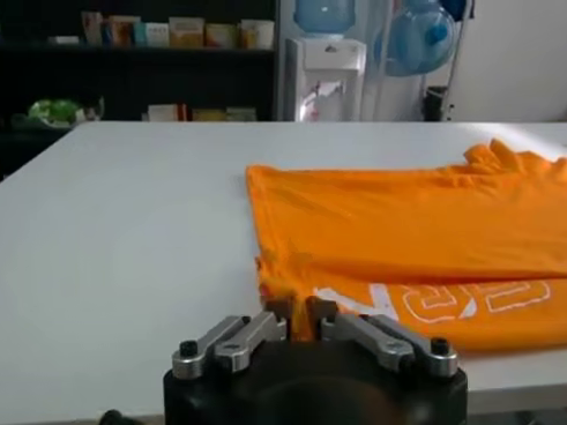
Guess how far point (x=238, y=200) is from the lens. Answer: 17.3 inches
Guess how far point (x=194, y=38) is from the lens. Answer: 66.4 inches
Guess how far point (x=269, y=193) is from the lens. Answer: 17.1 inches
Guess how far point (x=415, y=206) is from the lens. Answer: 17.0 inches
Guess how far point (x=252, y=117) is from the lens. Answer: 73.5 inches
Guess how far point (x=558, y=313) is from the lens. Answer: 10.9 inches
